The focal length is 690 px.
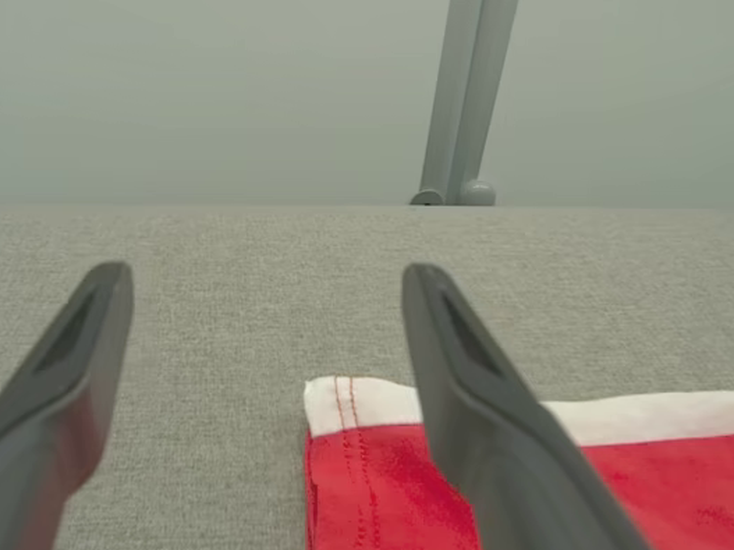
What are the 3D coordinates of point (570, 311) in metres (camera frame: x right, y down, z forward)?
(0.090, 0.016, 0.329)

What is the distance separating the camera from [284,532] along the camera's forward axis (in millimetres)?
208

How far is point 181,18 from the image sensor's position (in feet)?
1.960

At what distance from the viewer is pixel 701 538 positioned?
215 millimetres

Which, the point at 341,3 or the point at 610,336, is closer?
the point at 610,336

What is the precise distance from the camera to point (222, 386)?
0.837 ft

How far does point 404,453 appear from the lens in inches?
8.82

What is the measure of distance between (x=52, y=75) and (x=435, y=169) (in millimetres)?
397

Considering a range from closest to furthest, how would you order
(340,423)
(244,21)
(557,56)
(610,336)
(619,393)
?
(340,423), (619,393), (610,336), (244,21), (557,56)

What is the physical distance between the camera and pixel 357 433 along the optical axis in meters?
0.229

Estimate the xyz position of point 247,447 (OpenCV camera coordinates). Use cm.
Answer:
(-4.1, 5.9, 23.1)

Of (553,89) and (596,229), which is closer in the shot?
(596,229)

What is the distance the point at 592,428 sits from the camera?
0.253 metres

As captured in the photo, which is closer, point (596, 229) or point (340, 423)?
point (340, 423)

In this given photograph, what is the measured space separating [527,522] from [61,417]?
0.051 m

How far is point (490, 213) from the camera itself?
0.425 metres

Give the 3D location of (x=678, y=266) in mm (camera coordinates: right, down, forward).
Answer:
(159, -5, 386)

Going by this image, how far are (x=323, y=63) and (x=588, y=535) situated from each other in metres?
0.626

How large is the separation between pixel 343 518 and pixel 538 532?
0.144 m

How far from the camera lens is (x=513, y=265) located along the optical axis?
1.192 ft

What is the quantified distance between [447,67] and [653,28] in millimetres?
204

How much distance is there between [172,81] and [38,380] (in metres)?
0.602

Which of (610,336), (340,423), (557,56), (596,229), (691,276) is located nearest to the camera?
(340,423)
